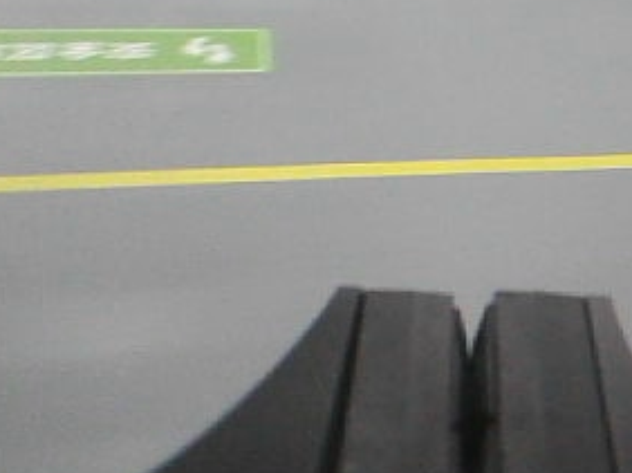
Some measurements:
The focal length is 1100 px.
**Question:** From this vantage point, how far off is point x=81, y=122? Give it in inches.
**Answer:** Close to 89.4 in.

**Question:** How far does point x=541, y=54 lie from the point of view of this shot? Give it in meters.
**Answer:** Depth: 2.603 m.

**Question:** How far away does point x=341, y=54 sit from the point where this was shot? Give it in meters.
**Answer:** 2.587 m from the camera.

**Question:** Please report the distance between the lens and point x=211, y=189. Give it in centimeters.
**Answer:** Its depth is about 202.0 cm.

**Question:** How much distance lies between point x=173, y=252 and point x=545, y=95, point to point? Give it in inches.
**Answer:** Looks like 38.6 in.

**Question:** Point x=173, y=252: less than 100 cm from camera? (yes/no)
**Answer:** no

